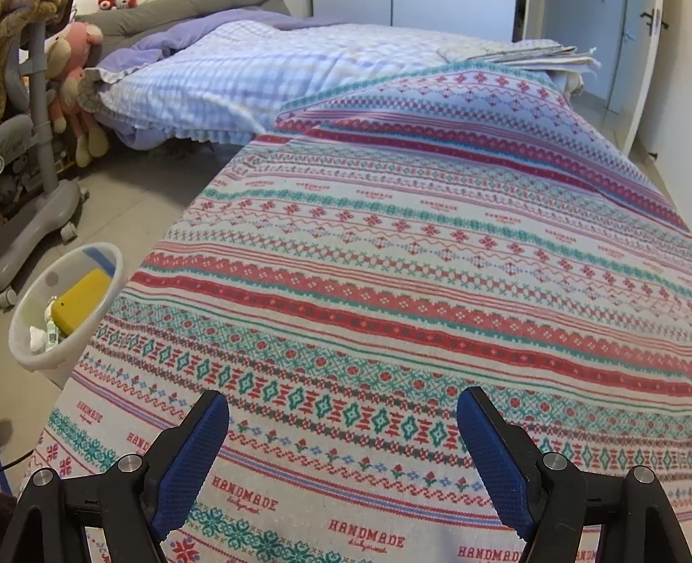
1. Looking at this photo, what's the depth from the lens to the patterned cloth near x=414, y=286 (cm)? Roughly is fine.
~24 centimetres
